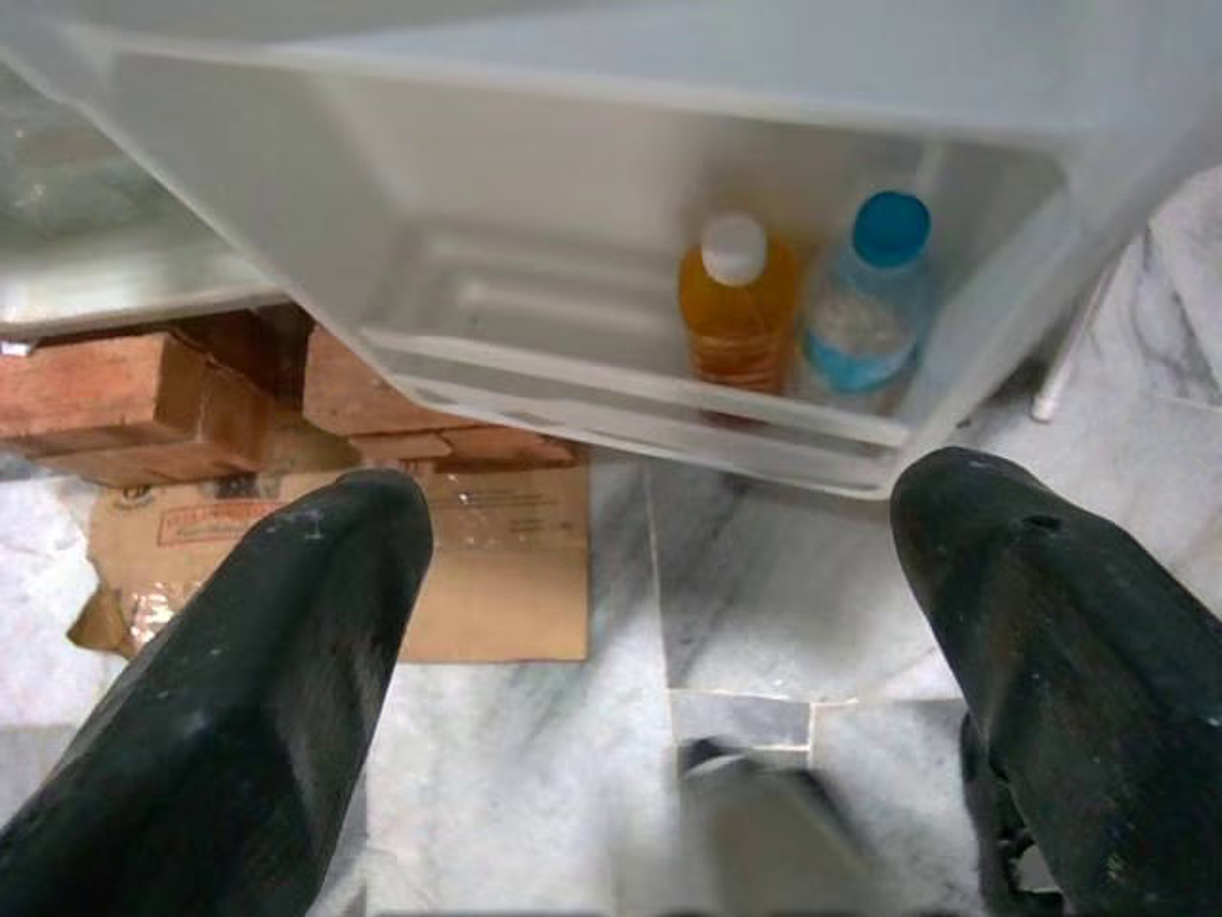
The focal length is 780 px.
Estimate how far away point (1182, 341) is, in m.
0.760
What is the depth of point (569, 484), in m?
0.804
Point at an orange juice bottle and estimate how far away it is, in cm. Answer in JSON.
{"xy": [736, 306], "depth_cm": 41.4}
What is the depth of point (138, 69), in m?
0.277
